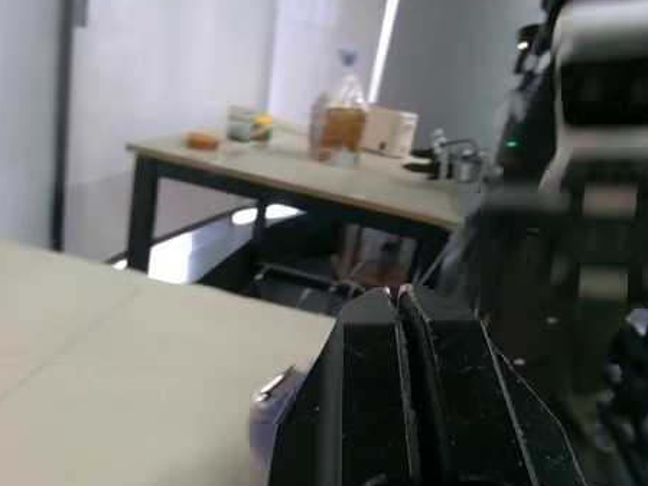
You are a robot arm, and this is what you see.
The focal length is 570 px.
### Which is the far one, the spot at (x=612, y=104) or the spot at (x=90, y=354)? Format: JSON
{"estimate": "spot at (x=90, y=354)"}

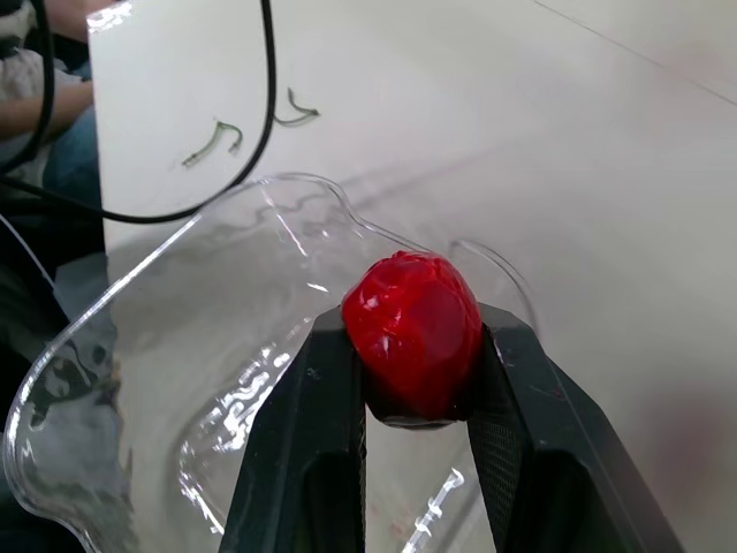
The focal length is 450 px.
### Which is the far one, the spot at (x=435, y=27) or the red cherry located at (x=412, y=324)? Format: JSON
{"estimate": "spot at (x=435, y=27)"}

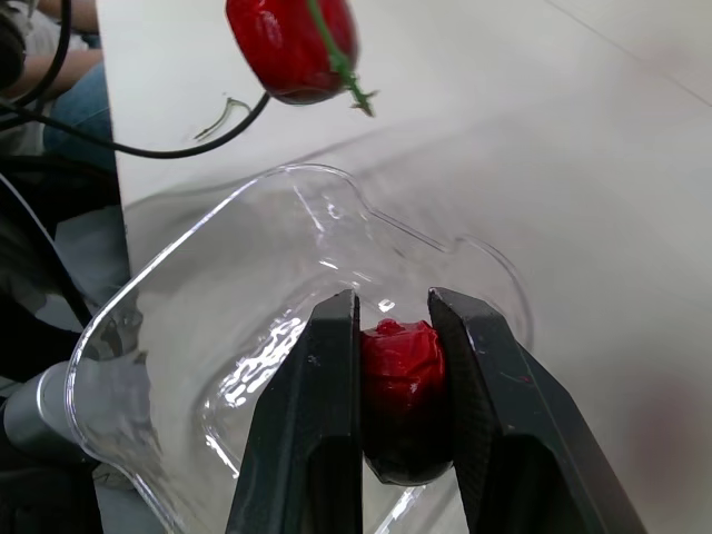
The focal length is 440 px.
### Which is the far one, the stem located at (x=335, y=57) or the spot at (x=278, y=407)? Format: JSON
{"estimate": "stem located at (x=335, y=57)"}

